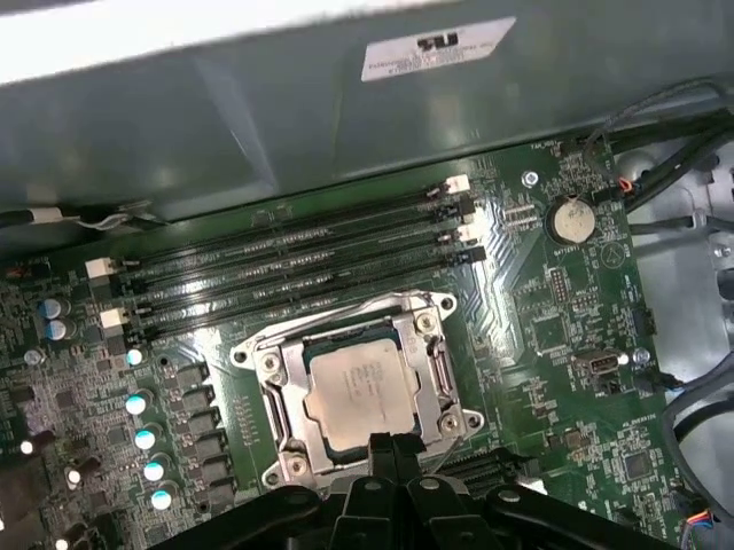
* **point-to-point distance the socket seen at (351, 397)–the green board seen at (552, 332) (cm):** 9.9
* **estimated depth of the socket seen at (351, 397) (cm):** 19.5
* **the surface at (24, 155) range from camera (cm):** 10.4
